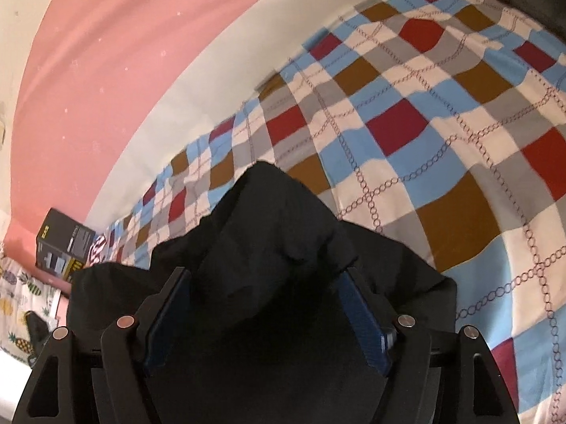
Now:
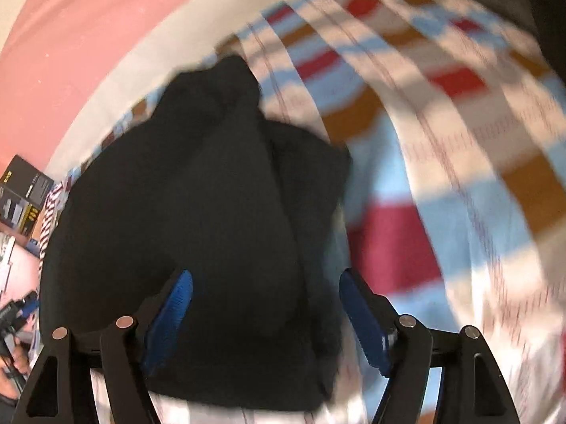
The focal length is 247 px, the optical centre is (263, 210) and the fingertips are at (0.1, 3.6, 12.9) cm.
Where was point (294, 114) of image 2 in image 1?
[384, 210]
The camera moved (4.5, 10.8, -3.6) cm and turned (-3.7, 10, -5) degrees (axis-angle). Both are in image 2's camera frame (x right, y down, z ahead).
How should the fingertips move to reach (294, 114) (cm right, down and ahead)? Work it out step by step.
In image 1: (384, 210)
Lens distortion: too large to triangulate
Depth ≈ 29.1 cm
Right of the camera ≈ 3.8 cm
Down from the camera ≈ -12.1 cm
From the fingertips = (right, down, depth) - fingertips = (3.8, -12.1, 29.1) - (0.1, 3.6, 12.9) = (3.7, -15.7, 16.2) cm
Is that point where the fingertips would close? no
